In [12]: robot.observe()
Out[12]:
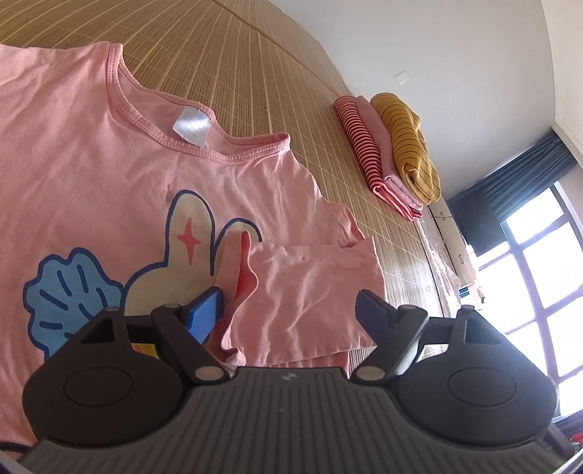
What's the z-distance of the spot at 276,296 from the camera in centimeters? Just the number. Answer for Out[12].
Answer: 18.8
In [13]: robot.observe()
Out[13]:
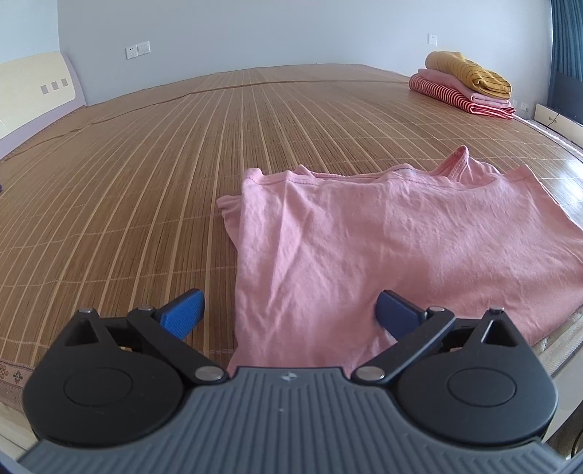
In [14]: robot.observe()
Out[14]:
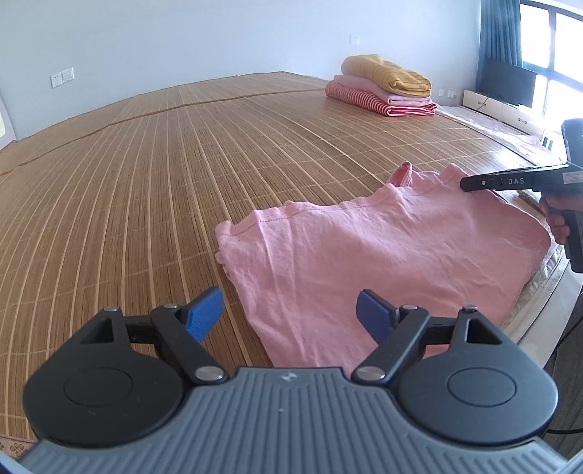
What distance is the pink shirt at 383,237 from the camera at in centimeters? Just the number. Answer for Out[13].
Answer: 18.7
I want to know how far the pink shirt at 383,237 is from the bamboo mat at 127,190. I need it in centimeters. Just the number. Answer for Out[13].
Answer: 26.6
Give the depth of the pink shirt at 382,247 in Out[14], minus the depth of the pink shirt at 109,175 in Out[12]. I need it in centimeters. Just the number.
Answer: 8.2
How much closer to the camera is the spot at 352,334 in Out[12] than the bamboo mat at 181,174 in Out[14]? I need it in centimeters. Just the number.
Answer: 12.2
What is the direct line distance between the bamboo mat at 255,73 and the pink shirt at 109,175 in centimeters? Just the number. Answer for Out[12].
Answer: 31.2
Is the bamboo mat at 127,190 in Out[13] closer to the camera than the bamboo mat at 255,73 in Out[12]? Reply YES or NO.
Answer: YES
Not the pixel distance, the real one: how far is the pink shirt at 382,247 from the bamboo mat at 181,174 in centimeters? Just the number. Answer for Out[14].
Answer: 27.4
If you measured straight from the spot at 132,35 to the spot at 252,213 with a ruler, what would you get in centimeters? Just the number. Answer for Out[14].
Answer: 172.3
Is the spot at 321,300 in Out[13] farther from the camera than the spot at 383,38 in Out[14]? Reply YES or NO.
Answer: NO
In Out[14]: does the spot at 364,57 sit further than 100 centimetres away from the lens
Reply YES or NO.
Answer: NO
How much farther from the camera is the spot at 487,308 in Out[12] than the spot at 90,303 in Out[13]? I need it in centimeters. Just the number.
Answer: 256.2
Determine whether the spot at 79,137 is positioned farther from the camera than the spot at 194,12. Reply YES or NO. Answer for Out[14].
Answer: NO
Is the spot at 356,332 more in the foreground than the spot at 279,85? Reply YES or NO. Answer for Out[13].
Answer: YES
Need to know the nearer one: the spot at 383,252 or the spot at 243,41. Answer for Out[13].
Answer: spot at 383,252
